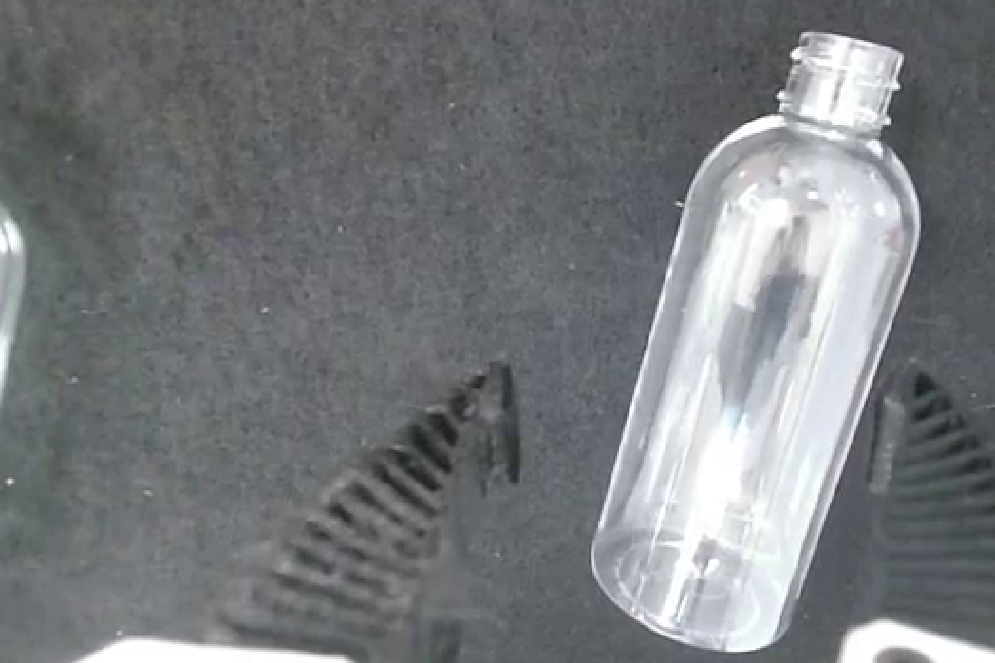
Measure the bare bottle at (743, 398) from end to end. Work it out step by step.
Actual size ≈ 10.7 cm
Opposite edges: (666, 636), (861, 40)
Apparent size = √((861 − 666)² + (636 − 40)²) = 627 px
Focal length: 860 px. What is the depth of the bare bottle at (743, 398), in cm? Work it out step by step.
Distance from the camera = focal length × actual size ÷ apparent size = 860 × 10.7 ÷ 627 = 14.7 cm
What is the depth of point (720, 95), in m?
0.17
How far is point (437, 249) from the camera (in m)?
0.17
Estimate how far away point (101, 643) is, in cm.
19.2
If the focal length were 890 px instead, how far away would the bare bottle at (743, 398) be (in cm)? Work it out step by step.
Distance from the camera = focal length × actual size ÷ apparent size = 890 × 10.7 ÷ 627 = 15.2 cm
